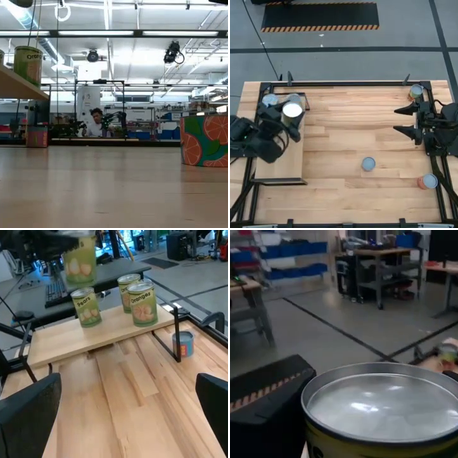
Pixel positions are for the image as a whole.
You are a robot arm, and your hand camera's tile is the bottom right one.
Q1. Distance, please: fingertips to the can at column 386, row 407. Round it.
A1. Roughly 0.02 m.

